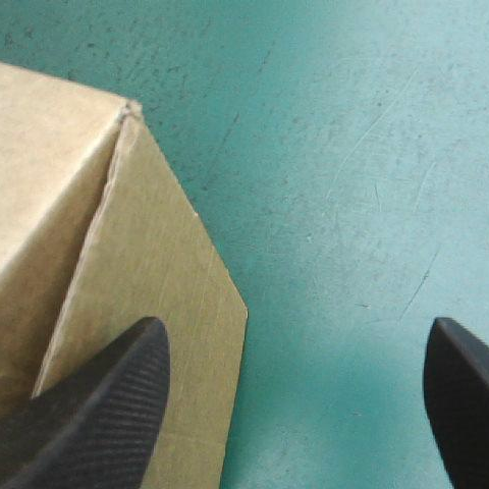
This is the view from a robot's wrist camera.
Please estimate the fingertips' distance from the box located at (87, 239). -> approximately 5.4 cm
